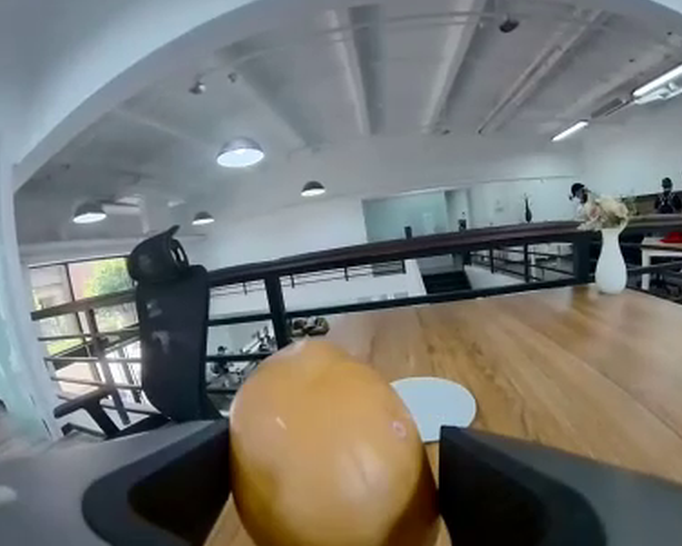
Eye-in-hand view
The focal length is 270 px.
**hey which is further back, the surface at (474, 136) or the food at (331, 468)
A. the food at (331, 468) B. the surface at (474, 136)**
B. the surface at (474, 136)

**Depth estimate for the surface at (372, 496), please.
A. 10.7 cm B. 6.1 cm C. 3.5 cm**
B. 6.1 cm

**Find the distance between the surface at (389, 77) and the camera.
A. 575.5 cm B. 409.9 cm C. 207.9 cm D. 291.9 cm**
B. 409.9 cm

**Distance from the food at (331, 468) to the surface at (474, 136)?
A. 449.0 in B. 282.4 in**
B. 282.4 in

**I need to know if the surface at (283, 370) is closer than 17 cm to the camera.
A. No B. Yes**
B. Yes

